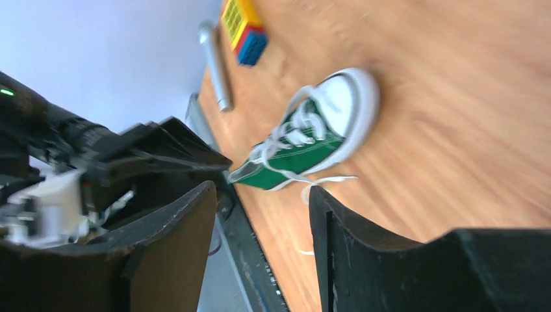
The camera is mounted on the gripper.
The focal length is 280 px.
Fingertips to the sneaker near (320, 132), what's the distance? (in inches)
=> 7.4in
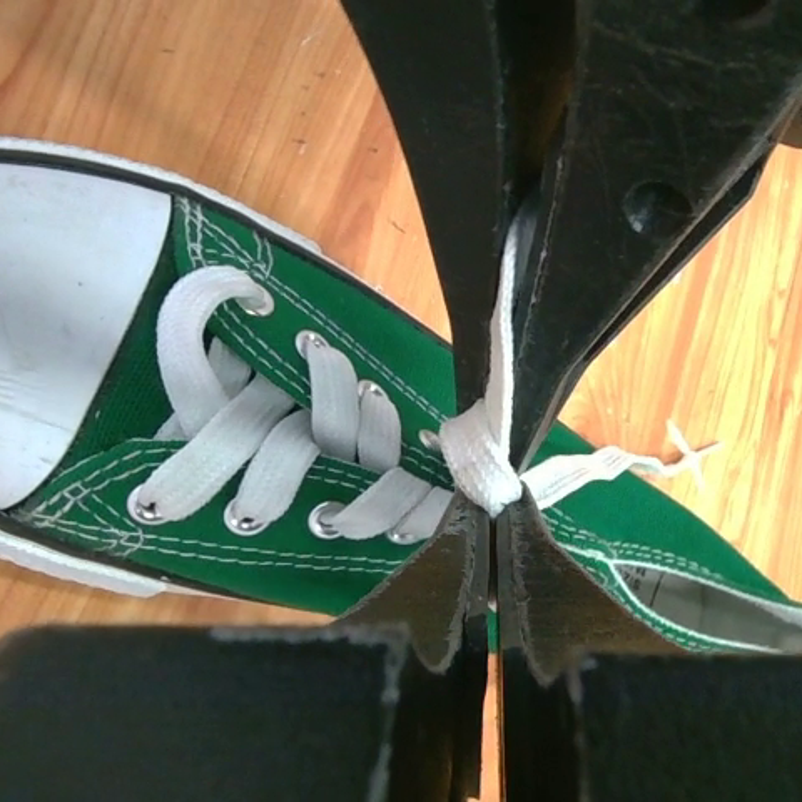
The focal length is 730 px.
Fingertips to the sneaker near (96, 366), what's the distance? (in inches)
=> 3.2in
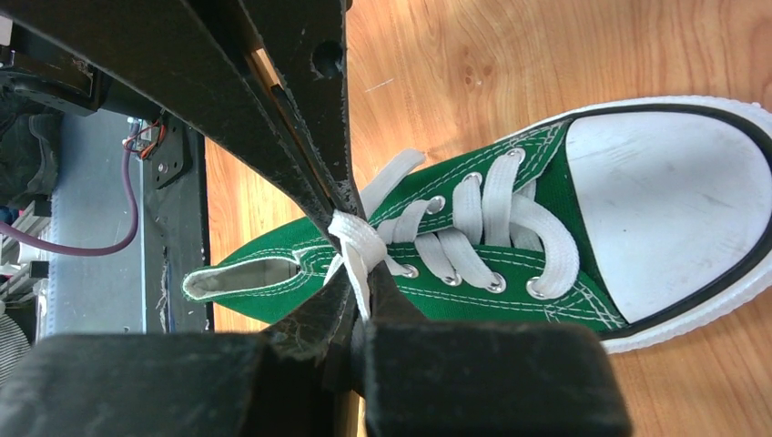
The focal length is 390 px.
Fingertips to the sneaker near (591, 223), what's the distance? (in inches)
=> 3.1in
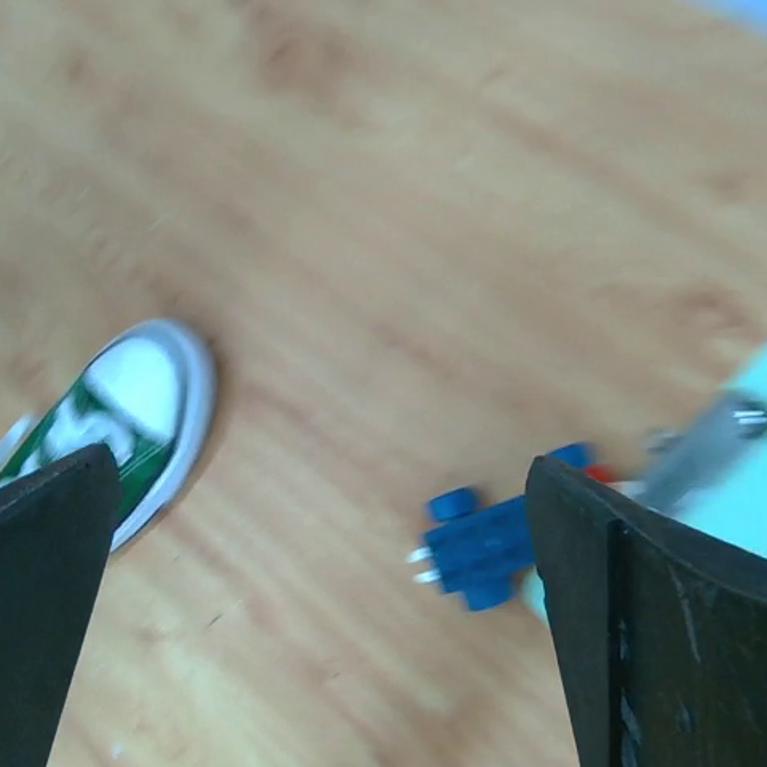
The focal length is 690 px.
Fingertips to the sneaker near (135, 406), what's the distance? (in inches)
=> 10.8in
